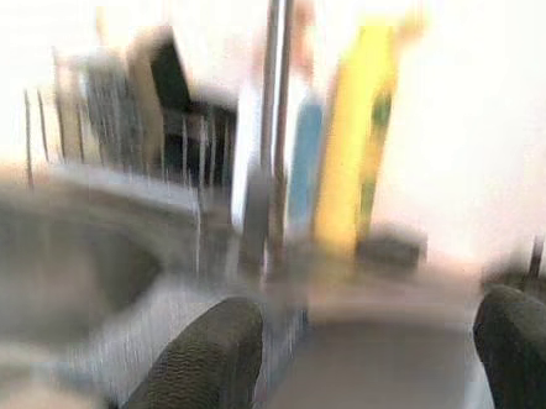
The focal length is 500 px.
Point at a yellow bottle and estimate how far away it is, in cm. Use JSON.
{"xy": [368, 67], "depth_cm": 38.9}
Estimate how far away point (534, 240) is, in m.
0.415
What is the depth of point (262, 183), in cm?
34.9
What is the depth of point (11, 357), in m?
0.436
